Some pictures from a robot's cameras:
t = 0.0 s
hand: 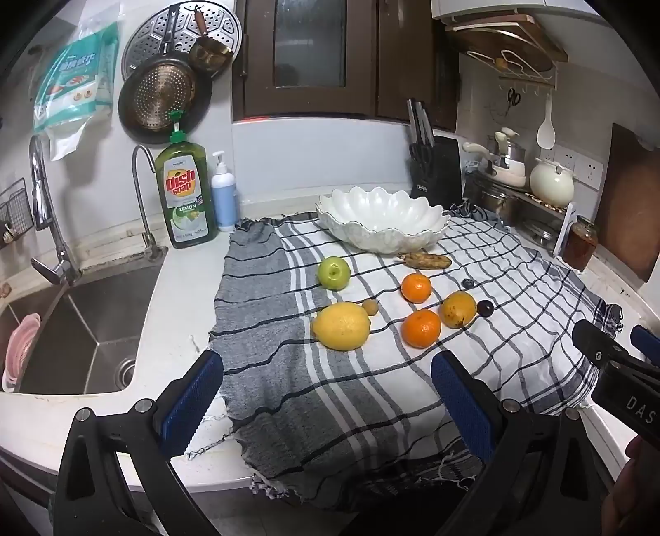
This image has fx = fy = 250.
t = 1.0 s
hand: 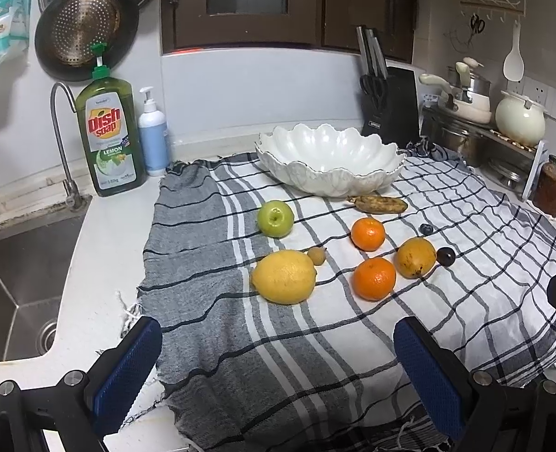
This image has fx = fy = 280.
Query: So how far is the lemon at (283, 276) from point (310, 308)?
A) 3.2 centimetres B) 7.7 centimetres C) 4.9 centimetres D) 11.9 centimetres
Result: C
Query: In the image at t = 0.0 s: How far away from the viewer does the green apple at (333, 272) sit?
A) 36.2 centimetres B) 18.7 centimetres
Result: A
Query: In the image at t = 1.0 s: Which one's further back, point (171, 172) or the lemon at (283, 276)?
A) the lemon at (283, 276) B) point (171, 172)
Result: B
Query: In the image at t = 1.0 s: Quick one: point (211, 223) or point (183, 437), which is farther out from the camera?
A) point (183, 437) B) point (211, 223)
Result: B
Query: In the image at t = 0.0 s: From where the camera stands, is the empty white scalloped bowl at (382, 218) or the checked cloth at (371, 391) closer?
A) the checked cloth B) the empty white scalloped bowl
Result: A
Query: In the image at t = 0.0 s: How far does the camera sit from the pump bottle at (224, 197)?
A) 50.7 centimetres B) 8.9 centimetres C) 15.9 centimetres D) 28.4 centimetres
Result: A
